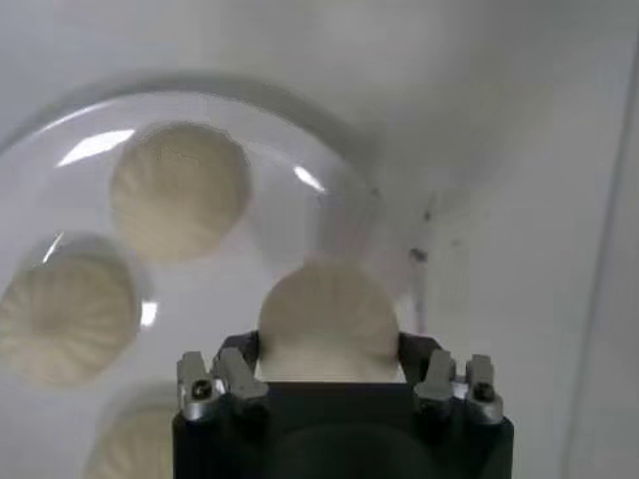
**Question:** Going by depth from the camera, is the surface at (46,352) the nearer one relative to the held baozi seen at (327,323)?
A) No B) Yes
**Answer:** A

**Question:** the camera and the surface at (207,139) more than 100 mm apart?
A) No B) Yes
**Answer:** B

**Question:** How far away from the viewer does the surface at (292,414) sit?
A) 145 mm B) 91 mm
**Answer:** A

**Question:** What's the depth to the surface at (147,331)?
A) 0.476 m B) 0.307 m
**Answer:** B

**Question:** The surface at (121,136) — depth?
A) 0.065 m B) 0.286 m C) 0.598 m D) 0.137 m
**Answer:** B

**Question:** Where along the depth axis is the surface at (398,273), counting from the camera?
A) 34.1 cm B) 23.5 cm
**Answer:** A

